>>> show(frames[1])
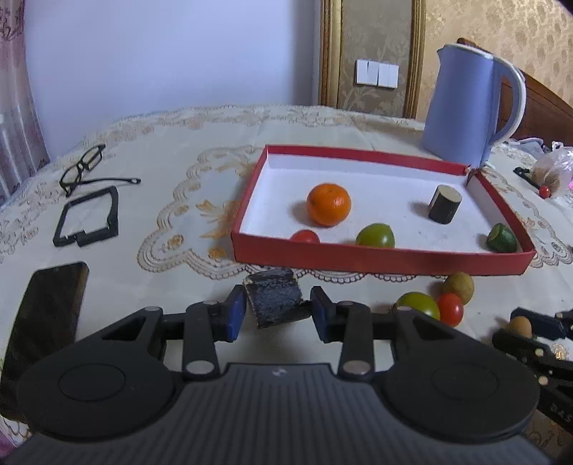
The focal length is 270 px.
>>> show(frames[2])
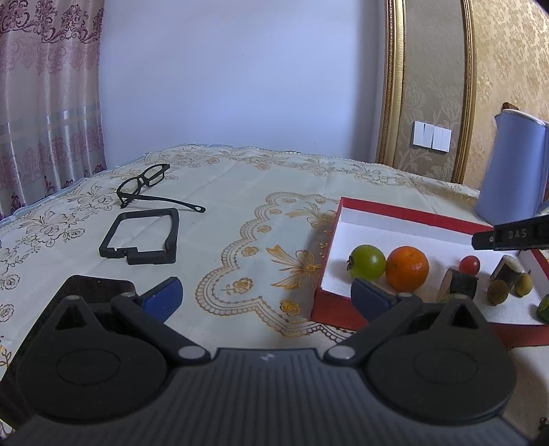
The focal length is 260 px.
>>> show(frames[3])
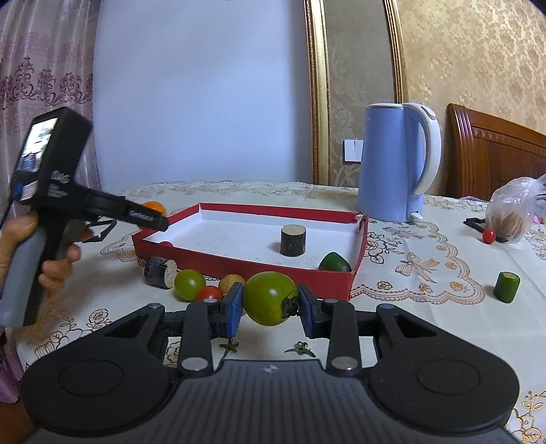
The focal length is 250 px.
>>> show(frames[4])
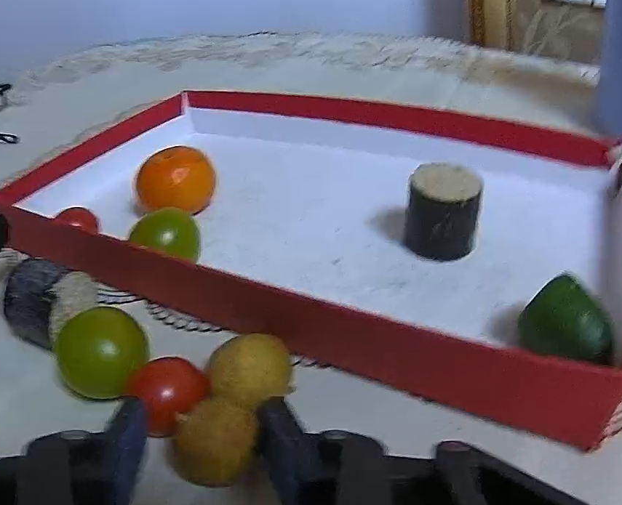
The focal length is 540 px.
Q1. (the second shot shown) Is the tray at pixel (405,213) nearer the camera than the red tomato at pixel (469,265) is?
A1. No.

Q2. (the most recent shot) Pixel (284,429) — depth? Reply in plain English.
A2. Looking through the camera, pixel (284,429) is about 0.111 meters away.

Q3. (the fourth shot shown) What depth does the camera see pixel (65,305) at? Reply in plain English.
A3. The camera is separated from pixel (65,305) by 0.194 meters.

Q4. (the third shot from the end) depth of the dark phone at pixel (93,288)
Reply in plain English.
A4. The z-distance from the camera to the dark phone at pixel (93,288) is 0.183 meters.

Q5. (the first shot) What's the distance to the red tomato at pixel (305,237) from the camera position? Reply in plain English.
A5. The red tomato at pixel (305,237) lies at roughly 0.218 meters from the camera.

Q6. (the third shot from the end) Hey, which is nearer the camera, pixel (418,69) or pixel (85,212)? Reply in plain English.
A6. Between pixel (418,69) and pixel (85,212), the one more in the foreground is pixel (85,212).

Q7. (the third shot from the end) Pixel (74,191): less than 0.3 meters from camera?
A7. No.

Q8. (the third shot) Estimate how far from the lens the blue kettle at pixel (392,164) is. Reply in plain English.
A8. The camera sees the blue kettle at pixel (392,164) at a depth of 0.432 meters.

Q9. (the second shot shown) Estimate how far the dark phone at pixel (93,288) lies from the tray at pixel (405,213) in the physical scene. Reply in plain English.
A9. The distance of the tray at pixel (405,213) from the dark phone at pixel (93,288) is about 0.364 meters.

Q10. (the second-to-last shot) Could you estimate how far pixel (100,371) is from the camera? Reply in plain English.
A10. From the lens, pixel (100,371) is about 0.045 meters away.

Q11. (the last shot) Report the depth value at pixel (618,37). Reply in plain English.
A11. The distance between the lens and pixel (618,37) is 0.345 meters.

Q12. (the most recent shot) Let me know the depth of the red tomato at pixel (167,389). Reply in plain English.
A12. From where the picture was taken, the red tomato at pixel (167,389) is about 0.163 meters away.

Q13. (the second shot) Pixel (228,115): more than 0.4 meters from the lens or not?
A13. Yes.

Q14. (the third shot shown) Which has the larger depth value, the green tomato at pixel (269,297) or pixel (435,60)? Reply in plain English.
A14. Between the green tomato at pixel (269,297) and pixel (435,60), the greater distance from the camera belongs to pixel (435,60).

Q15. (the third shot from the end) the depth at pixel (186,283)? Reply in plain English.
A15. The distance between the lens and pixel (186,283) is 0.218 meters.

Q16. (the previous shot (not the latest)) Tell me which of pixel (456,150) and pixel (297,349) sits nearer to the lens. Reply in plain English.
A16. Of the two, pixel (456,150) and pixel (297,349), the one nearest the camera is pixel (297,349).

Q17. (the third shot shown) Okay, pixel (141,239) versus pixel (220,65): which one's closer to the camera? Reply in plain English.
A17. Of the two, pixel (141,239) and pixel (220,65), the one nearest the camera is pixel (141,239).

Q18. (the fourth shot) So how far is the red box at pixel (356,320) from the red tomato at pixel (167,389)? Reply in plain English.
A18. The direct distance between the red box at pixel (356,320) and the red tomato at pixel (167,389) works out to 0.063 meters.

